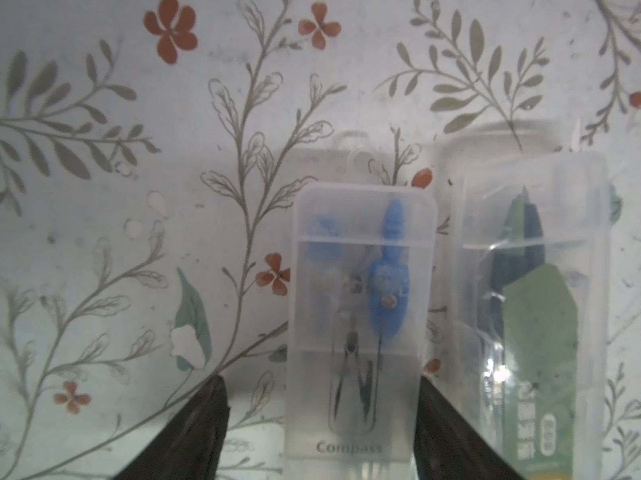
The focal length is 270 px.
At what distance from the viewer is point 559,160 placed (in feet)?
0.28

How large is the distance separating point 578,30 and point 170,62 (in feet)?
0.41

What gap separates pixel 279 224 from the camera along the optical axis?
3.52 inches

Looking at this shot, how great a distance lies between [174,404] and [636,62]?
18.5 centimetres

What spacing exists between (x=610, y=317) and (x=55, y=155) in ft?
0.64

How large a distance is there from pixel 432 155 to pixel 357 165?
25mm

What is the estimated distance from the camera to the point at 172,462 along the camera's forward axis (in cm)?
6.2

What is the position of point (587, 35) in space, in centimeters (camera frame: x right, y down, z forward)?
(8.2, -5.9, 8.1)

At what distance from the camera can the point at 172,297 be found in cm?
9.1

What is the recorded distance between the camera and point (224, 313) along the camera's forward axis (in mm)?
92

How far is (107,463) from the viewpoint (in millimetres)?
101

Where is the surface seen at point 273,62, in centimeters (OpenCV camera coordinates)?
(-1.4, -5.1, 8.2)

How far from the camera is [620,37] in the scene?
8.1cm

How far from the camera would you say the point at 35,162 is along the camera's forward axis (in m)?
0.09

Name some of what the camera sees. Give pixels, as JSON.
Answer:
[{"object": "green card", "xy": [540, 325]}]
